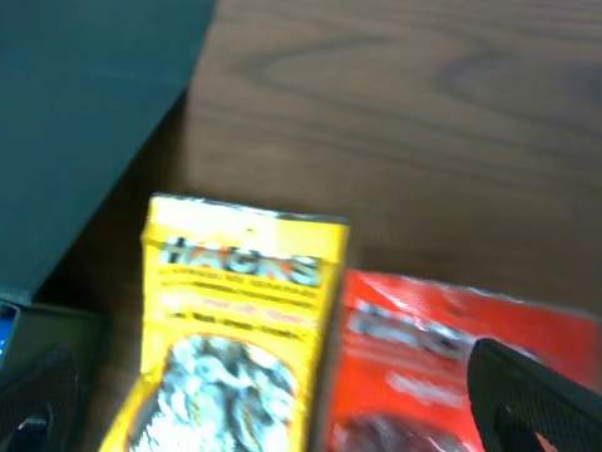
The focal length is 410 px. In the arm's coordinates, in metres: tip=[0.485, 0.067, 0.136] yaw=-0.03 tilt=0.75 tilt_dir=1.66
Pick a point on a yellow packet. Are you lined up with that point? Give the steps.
Yellow packet: pixel (242, 263)
Going straight down, the gripper lands at: (291, 365)
Error right in the picture ≈ -0.026 m
Error up in the picture ≈ 0.053 m
Picture right, in the arm's axes = (cos(yaw), sin(yaw)) = (cos(-0.03), sin(-0.03)) = (1.000, -0.030)
Picture up, in the arm's axes = (-sin(yaw), cos(yaw)) = (0.030, 1.000)
Move = error right × picture right + error up × picture up = -0.026 × (1.000, -0.030) + 0.053 × (0.030, 1.000) = (-0.024, 0.054) m
New position = tip + move = (0.485, 0.067) + (-0.024, 0.054) = (0.461, 0.121) m
Distance to move = √((-0.024)² + 0.054²) = 0.059 m
Lined up (within 0.02 m)? 0.059 ≥ 0.02, so no
